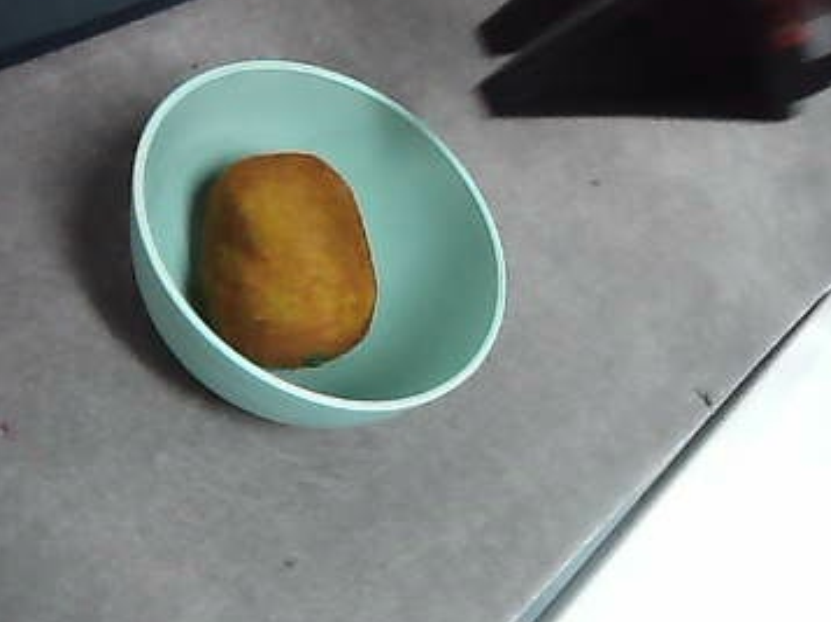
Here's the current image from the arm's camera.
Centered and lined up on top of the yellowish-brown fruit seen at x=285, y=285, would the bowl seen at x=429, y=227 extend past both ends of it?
yes
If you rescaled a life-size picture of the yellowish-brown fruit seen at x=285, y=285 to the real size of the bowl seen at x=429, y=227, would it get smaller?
no
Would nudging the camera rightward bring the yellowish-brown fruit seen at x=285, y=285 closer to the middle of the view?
no
